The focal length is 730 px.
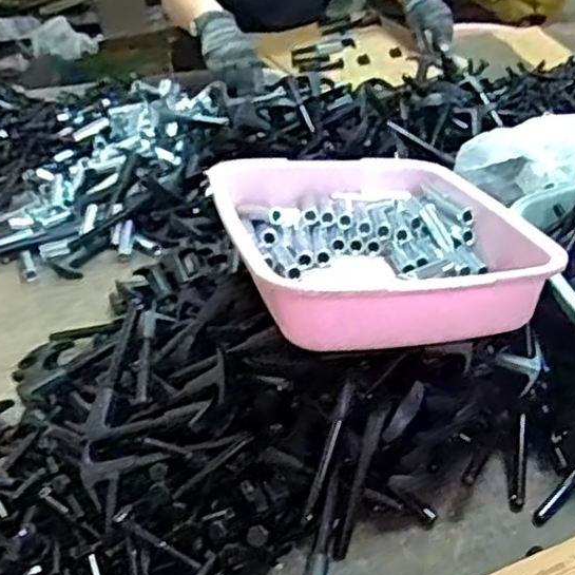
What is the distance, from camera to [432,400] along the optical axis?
58.0 centimetres

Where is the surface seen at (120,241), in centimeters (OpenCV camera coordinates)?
(-20.6, -5.3, 103.4)

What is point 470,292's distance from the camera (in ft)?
1.65

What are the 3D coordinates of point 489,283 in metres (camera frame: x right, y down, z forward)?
(0.141, -0.004, 0.498)

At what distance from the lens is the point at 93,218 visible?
105.1 centimetres

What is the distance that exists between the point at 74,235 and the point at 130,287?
0.693 feet

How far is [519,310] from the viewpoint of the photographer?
0.52m

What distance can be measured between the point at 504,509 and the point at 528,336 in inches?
6.74

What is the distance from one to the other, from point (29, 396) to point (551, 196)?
545 millimetres

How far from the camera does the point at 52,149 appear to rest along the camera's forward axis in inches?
46.86

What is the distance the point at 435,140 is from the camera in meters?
1.11

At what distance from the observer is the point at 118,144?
1105 mm

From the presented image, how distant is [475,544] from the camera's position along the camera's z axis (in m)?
0.56

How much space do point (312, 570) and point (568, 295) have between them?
31.7cm

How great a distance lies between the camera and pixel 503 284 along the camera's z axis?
0.50 metres

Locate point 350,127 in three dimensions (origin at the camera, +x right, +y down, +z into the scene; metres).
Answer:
(0.095, -0.216, 1.059)
